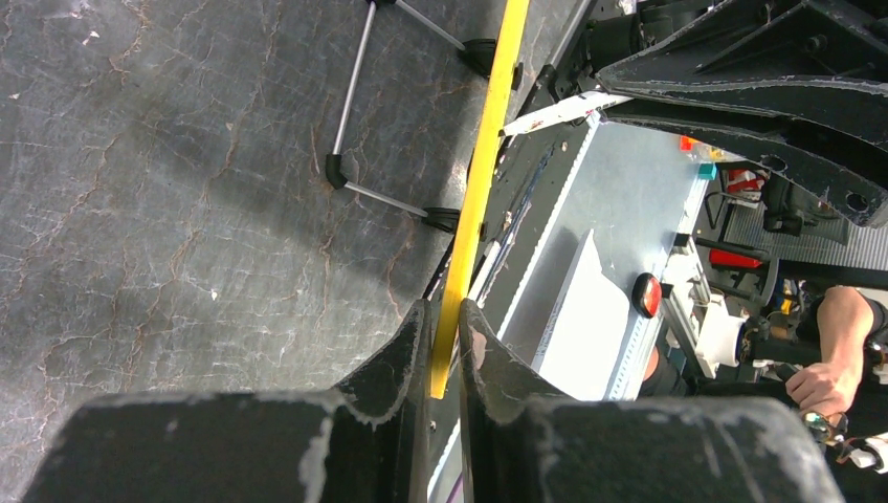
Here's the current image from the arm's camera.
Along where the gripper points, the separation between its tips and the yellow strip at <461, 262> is 0.6 cm.
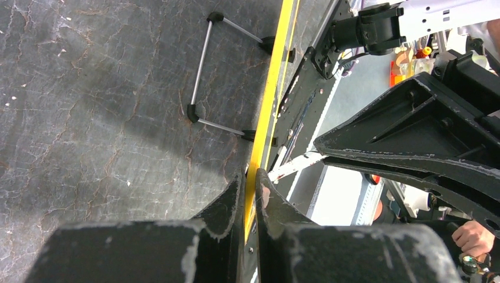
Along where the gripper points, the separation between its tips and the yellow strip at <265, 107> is 3.1 cm.
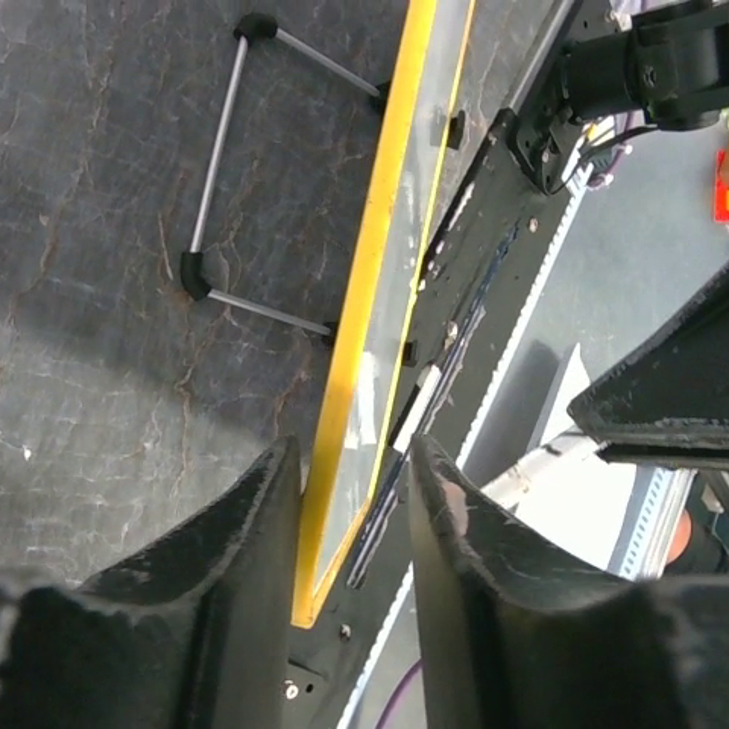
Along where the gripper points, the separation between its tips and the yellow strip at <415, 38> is 7.4 cm.
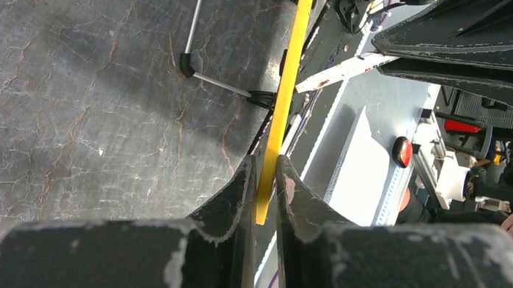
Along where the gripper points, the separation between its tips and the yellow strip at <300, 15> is 4.8 cm.
